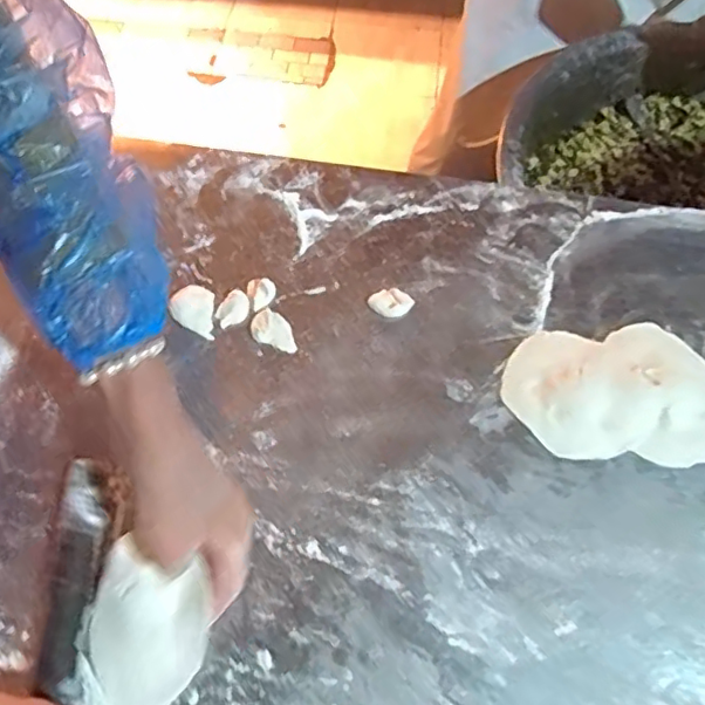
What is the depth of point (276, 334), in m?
0.527
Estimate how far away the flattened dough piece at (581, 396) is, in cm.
48.7
